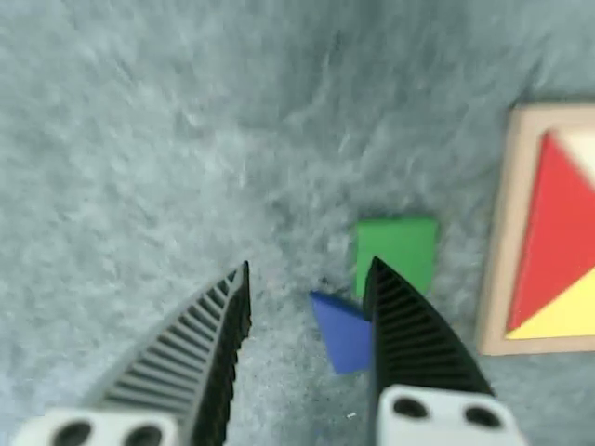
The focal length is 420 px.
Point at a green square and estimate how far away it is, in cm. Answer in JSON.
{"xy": [395, 252], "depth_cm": 18.6}
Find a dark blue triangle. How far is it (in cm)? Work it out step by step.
Location: (343, 329)
Endpoints: (334, 295), (359, 370)
Size in the image = sqrt((359 - 334)^2 + (370 - 295)^2) = 79 px
Real size: about 4.0 cm
Distance = focal length * real size / size in the image = 420 * 4.0 / 79 = 21.3 cm
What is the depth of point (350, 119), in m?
0.176
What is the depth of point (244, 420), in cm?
23.1
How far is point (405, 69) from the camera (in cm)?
17.0
